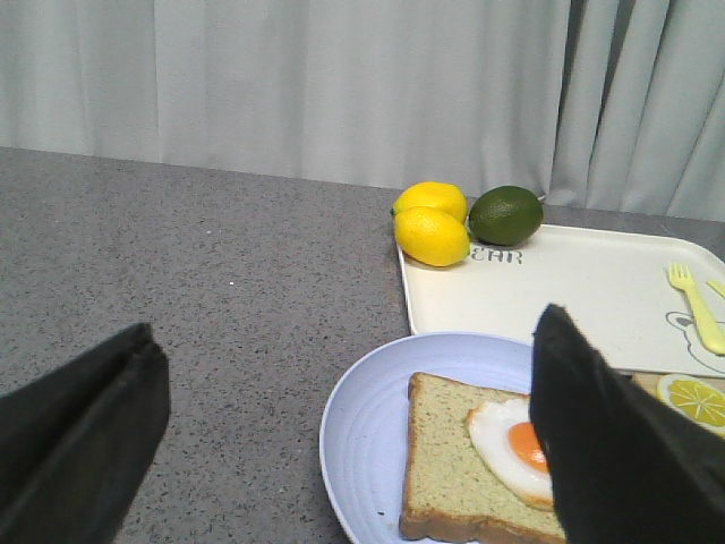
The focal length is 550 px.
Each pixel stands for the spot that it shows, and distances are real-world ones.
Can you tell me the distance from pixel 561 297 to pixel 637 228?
0.860 ft

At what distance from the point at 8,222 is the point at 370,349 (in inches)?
15.09

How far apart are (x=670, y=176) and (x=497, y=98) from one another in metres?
0.27

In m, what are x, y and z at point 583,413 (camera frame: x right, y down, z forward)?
(0.034, 0.026, 0.087)

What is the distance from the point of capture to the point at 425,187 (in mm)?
609

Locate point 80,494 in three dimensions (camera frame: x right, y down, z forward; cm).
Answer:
(-3.7, 3.3, 7.4)

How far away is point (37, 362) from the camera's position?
0.39m

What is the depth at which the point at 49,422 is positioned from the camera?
69 millimetres

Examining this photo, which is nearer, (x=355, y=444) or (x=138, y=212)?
(x=355, y=444)

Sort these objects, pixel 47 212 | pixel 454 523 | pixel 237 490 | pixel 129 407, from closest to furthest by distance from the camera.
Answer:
pixel 129 407
pixel 454 523
pixel 237 490
pixel 47 212

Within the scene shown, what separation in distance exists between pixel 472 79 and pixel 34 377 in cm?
56.2

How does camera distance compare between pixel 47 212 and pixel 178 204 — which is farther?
pixel 178 204

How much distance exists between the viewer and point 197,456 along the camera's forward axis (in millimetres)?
332

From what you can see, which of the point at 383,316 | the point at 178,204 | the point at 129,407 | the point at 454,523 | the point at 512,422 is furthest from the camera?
the point at 178,204

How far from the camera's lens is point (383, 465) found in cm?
33.5

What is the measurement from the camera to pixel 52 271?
0.48m

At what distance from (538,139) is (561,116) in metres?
0.04

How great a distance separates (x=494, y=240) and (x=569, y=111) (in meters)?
0.22

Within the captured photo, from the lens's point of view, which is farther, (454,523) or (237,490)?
(237,490)

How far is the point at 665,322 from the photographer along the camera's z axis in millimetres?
529

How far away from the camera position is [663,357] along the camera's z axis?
18.83 inches

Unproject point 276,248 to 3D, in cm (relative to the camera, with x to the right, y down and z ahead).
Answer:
(-8.8, 0.2, 56.8)

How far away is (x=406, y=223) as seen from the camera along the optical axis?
0.55m
